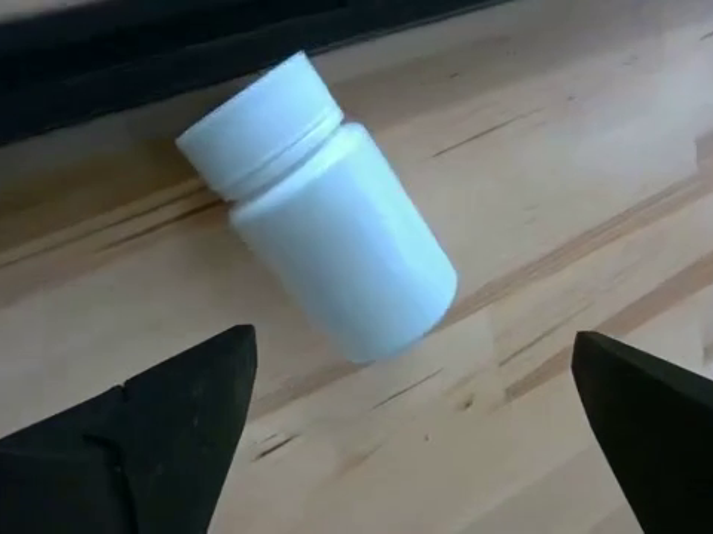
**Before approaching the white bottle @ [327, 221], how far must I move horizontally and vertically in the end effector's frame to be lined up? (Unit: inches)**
It's 0.9in left and 1.1in up in the gripper's frame.

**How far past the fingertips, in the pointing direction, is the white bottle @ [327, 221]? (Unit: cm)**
Approximately 0.9cm.

